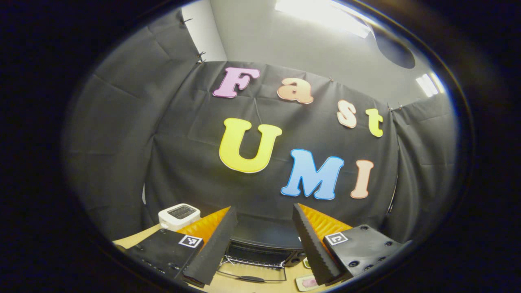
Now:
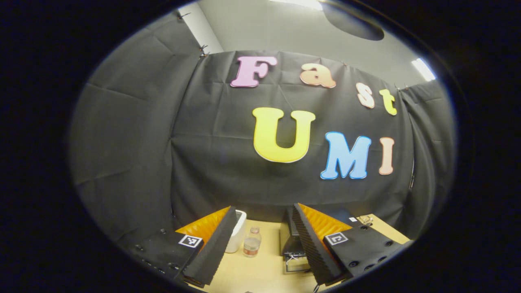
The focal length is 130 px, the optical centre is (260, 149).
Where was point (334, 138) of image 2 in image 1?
[300, 155]
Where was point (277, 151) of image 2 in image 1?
[239, 161]
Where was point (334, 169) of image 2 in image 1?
[296, 186]
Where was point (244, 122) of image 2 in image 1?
[216, 130]
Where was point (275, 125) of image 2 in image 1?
[241, 136]
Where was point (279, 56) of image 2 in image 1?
[264, 69]
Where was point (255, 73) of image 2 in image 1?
[236, 85]
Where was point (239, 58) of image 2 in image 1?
[226, 69]
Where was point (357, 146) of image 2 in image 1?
[326, 166]
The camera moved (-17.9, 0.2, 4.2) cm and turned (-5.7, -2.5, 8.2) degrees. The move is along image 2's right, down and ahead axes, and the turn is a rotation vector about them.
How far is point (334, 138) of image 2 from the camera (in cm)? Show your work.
Same point in image 1: (300, 155)
Lens distortion: too large to triangulate
Depth ≈ 69.6 cm
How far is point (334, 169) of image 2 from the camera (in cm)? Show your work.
Same point in image 1: (296, 186)
Lens distortion: too large to triangulate
Depth ≈ 68.2 cm
